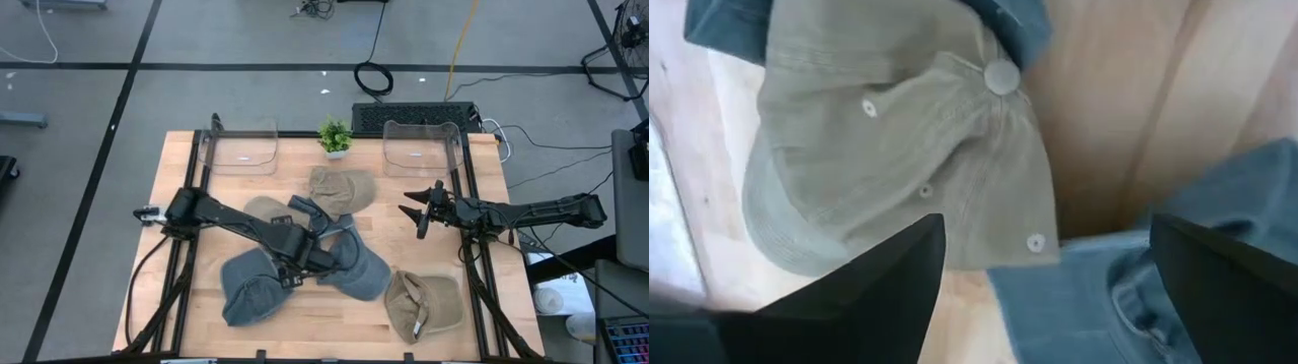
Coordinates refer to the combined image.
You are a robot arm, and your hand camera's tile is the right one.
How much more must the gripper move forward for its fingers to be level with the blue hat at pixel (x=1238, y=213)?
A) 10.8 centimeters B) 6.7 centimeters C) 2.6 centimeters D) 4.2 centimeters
D
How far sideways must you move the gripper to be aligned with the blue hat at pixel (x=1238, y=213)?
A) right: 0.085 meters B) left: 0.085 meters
A
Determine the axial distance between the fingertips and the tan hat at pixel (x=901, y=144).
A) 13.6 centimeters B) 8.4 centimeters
B
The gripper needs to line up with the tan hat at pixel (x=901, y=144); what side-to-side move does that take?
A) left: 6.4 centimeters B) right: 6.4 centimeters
A
